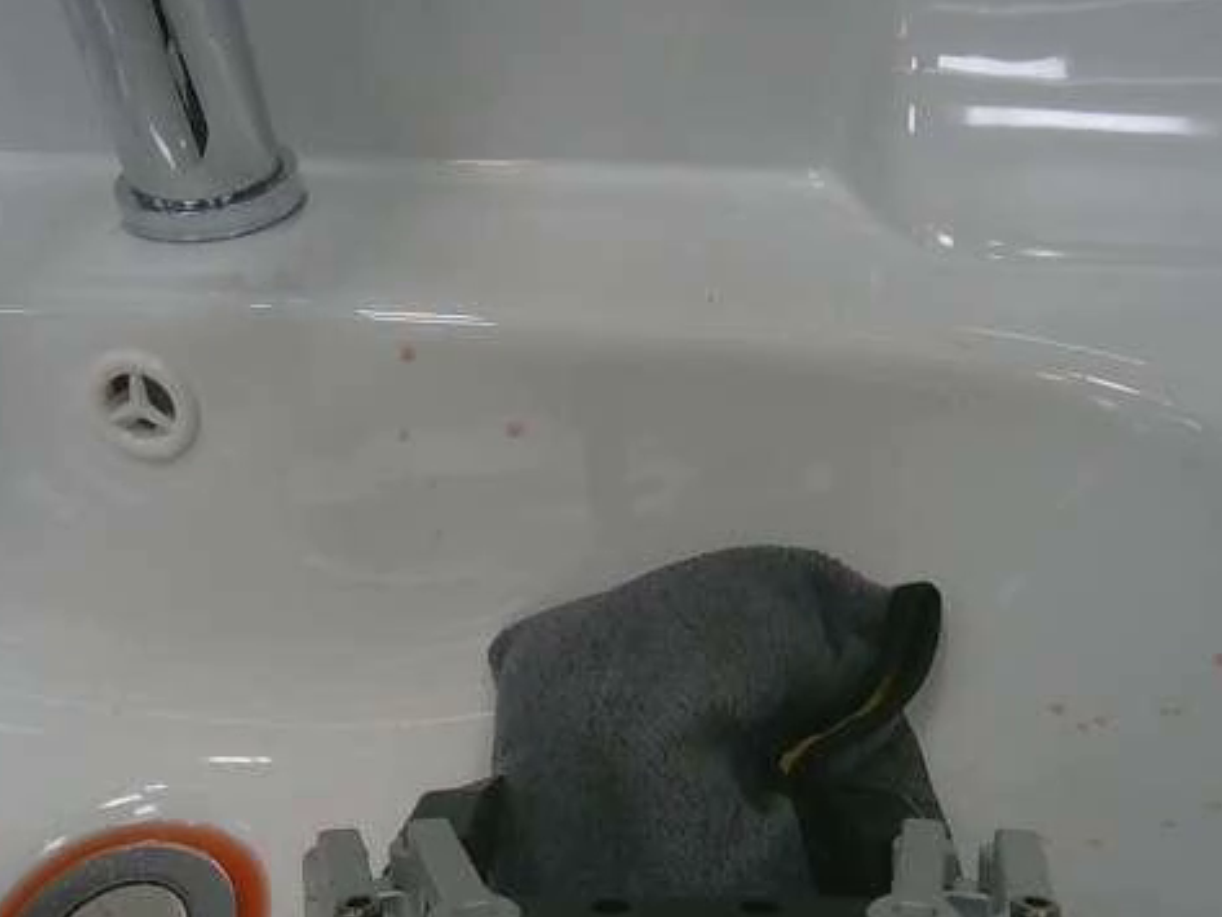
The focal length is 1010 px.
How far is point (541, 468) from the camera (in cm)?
25.2
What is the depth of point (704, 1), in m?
0.271
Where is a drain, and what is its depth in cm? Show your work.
Position in the image: (148, 414)
Endpoints: (97, 362), (185, 449)
Apparent size = √((185 - 97)² + (449 - 362)²) = 124 px
Real size ≈ 3.0 cm
Depth = focal length · real size / apparent size = 1010 · 3.0 / 124 = 24.4 cm
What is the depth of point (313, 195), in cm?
28.7
